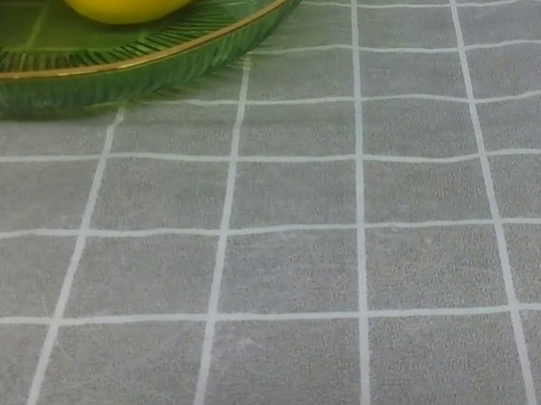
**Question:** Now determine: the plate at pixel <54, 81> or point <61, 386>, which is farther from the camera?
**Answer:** the plate at pixel <54, 81>

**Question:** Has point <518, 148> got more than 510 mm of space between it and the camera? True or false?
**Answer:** false

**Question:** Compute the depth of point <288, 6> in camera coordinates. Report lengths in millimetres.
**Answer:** 363 mm

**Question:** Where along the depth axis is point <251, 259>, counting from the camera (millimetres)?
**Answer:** 298 mm

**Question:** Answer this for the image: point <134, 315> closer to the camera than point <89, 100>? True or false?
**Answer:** true

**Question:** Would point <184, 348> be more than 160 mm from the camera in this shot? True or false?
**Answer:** true

